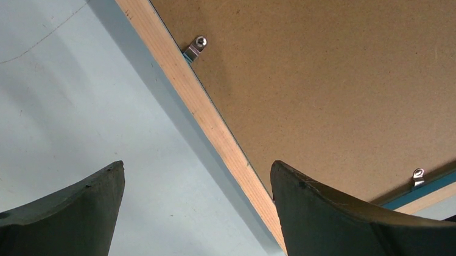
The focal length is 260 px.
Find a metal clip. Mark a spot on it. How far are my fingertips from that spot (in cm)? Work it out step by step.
Where the fingertips would meet: at (196, 167), depth ≈ 14.9 cm
Metal clip: at (191, 53), depth ≈ 16.0 cm
Forward = object depth - fingertip depth = 16.0 - 14.9 = 1.1 cm
Right of the fingertips ≈ -0.3 cm
Down from the fingertips ≈ -6.8 cm
Straight-line distance = √(forward² + right² + down²) = √(1.1² + (-0.3)² + (-6.8)²) = 6.9 cm
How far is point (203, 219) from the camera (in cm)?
22.8
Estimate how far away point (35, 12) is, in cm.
15.1
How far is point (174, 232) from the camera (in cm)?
23.2
